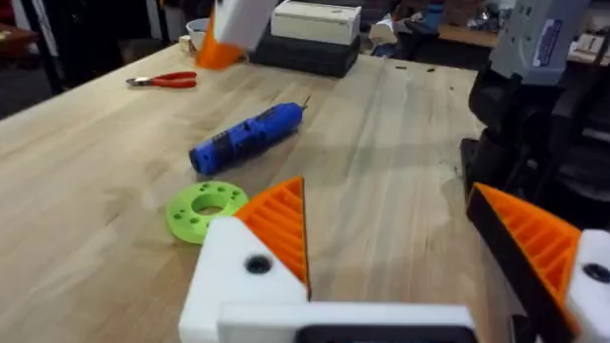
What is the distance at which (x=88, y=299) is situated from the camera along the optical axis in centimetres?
31.3

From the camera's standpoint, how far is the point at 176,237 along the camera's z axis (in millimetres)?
380

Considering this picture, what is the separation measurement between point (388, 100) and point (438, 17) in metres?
1.280

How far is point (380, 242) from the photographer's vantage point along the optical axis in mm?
394

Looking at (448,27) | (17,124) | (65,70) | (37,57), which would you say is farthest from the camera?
(37,57)

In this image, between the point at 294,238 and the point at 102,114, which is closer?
the point at 294,238

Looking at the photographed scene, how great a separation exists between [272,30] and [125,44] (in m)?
1.828

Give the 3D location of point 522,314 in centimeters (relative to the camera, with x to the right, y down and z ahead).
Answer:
(19.6, 12.9, 32.6)

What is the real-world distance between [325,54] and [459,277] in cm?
55.9

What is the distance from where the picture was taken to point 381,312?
0.102 meters

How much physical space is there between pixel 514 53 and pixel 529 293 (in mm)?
318

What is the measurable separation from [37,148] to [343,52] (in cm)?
57.5

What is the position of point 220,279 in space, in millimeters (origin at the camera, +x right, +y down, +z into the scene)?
(-29, 37, 123)

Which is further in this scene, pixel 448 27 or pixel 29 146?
pixel 448 27

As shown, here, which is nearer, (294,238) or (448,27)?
(294,238)

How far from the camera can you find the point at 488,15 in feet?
5.865

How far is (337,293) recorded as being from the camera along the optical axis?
335 millimetres

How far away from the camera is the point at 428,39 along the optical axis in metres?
1.651

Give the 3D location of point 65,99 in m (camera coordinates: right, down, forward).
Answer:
(-0.424, -0.126, 0.638)

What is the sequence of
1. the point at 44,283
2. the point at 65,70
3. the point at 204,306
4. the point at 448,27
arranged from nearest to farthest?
the point at 204,306 → the point at 44,283 → the point at 448,27 → the point at 65,70

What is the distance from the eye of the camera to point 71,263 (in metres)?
0.344

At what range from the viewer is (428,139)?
591 mm

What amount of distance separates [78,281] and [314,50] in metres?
0.623
